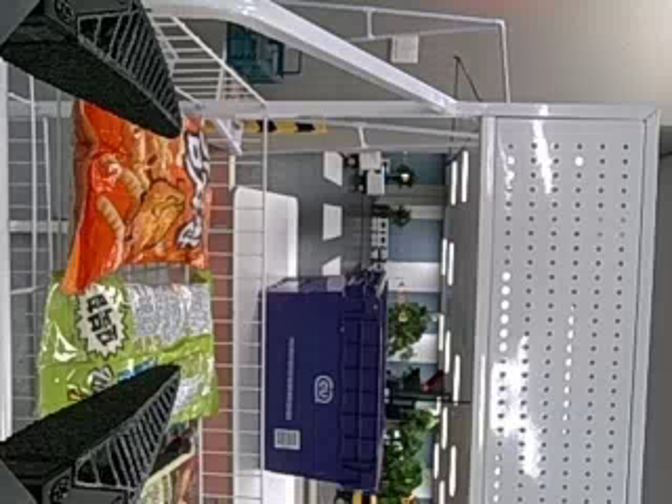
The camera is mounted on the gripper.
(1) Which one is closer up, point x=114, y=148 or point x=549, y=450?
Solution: point x=114, y=148
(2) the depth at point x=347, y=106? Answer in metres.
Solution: 0.511
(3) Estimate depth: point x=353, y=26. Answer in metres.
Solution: 2.016
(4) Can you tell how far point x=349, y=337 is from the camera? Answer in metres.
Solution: 1.164
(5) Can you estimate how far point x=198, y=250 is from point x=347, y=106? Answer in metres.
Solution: 0.228
